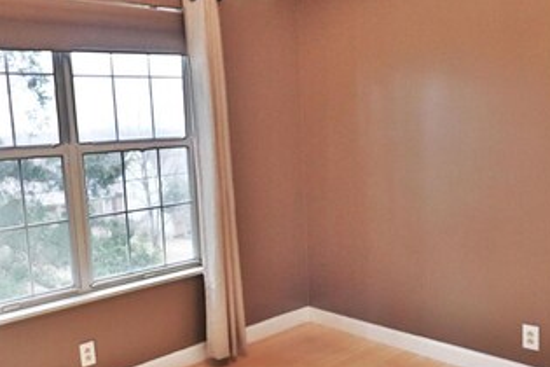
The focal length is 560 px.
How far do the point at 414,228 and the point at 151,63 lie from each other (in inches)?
72.4

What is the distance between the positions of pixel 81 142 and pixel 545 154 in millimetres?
2349

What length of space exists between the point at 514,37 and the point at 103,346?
269 centimetres

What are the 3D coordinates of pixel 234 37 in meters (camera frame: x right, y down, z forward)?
(-0.26, -0.90, 3.57)

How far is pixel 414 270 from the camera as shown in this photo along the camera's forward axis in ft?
11.5

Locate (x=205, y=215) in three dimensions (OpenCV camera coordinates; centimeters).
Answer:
(-42, 20, 333)

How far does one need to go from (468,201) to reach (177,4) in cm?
197

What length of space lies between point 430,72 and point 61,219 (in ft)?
7.17

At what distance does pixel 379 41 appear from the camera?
3515mm

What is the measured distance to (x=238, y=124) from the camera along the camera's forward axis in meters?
3.62

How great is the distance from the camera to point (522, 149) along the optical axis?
2.97 metres

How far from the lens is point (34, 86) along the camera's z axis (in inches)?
109

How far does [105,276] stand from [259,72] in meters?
1.64

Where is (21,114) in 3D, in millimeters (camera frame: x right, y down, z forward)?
(-1247, -336, 2717)

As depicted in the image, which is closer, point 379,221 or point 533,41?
point 533,41

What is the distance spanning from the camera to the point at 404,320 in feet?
11.8

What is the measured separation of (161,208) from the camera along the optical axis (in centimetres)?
331

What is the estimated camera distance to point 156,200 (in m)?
3.28

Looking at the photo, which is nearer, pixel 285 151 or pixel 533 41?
pixel 533 41

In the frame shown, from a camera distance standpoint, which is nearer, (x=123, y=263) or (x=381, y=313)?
(x=123, y=263)

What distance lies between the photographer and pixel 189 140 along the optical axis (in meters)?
3.39
